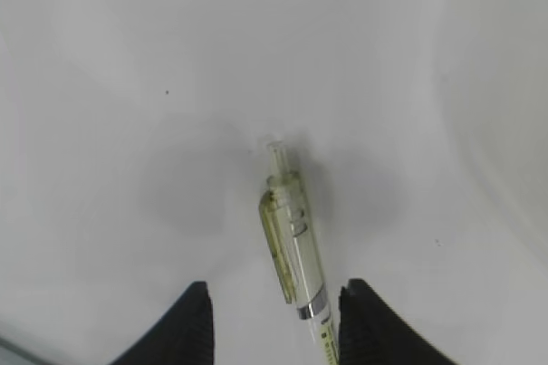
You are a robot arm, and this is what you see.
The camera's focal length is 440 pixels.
The side offset from the fingertips to the green pen at (297, 249) works out to 0.008 metres to the right.
Along where the gripper points, the separation between its tips and the green pen at (297, 249) is 0.027 metres.
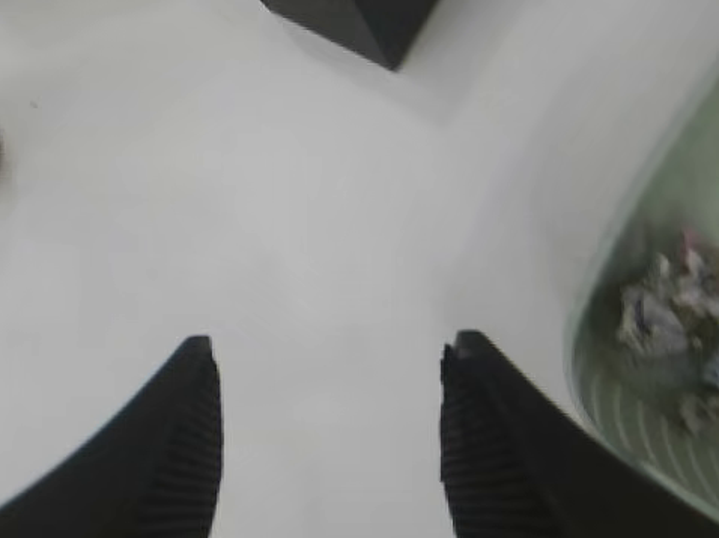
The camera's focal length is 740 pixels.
The side offset from the fingertips to the basket at (691, 242) works out to 0.137 metres to the right.
Along where the gripper points, the separation between its tips and the basket at (691, 242) is 0.140 metres.
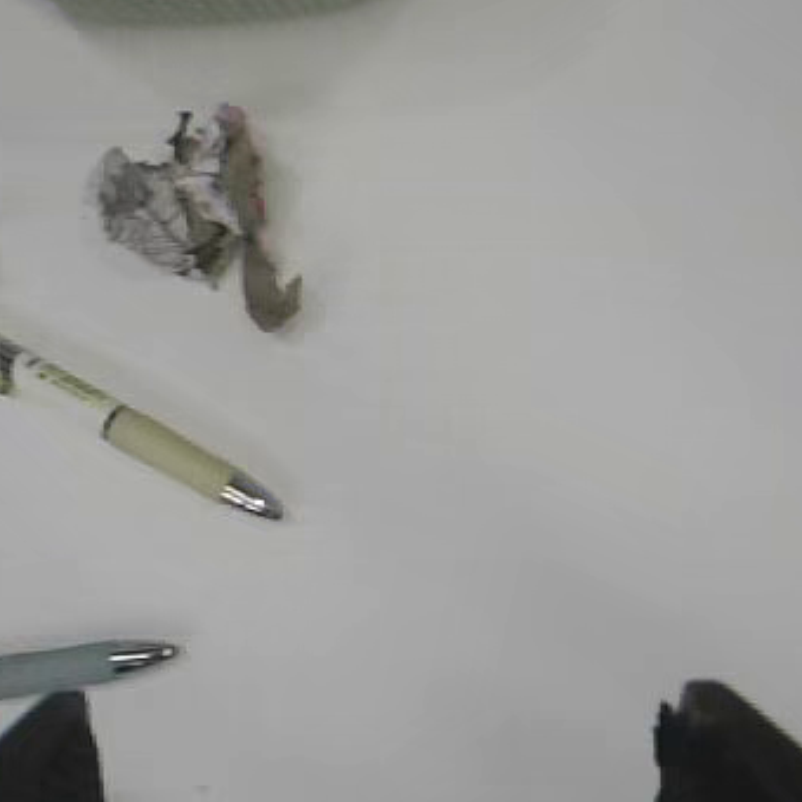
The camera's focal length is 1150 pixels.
The side offset from the fingertips to the cream pen at (76, 395) works out to 0.080 metres to the left.
Along where the gripper points, the separation between its tips and the cream pen at (76, 395) is 0.208 metres.
